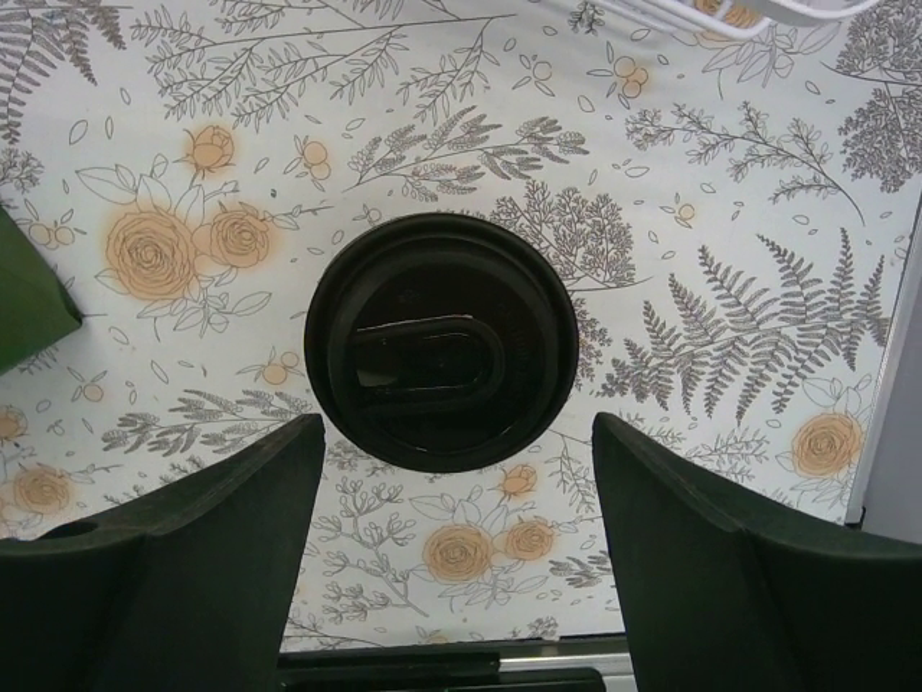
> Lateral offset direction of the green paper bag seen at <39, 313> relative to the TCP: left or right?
Left.
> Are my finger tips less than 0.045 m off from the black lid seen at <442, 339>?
Yes.
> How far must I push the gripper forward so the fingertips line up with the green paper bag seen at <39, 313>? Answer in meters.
~0.082 m.
